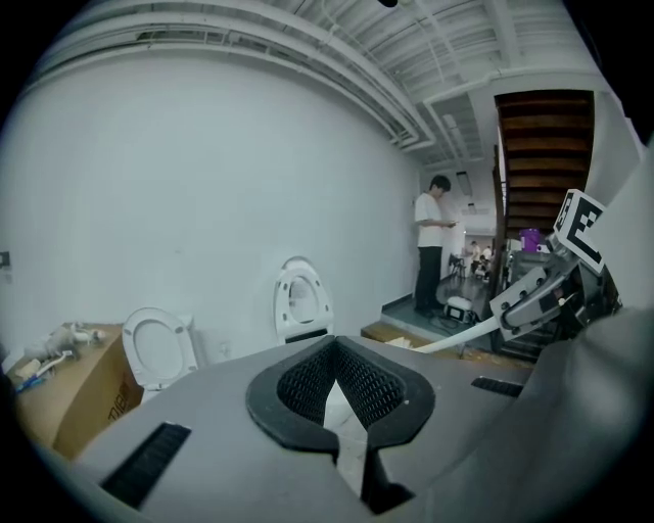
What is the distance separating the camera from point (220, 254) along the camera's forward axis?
2.595 feet

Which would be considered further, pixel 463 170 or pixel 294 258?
pixel 463 170

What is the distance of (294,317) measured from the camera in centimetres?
97.4

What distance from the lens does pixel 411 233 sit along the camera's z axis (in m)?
2.154

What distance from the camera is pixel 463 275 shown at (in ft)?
12.740

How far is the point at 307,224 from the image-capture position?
112.4cm

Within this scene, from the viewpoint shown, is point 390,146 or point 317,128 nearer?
point 317,128

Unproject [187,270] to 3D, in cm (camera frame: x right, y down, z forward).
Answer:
(-80.2, 5.8, 68.1)

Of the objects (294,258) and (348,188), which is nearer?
(294,258)

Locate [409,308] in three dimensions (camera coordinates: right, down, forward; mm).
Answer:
(1058, 666, 1906)

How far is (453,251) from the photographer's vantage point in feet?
13.209

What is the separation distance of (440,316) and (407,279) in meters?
0.711

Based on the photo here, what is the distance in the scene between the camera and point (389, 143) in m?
1.739

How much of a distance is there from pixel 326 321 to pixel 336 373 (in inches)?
38.18

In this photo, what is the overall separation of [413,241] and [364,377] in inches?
98.96

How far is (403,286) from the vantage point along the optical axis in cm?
209.6

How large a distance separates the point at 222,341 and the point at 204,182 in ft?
3.226

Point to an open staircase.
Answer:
[542, 152]
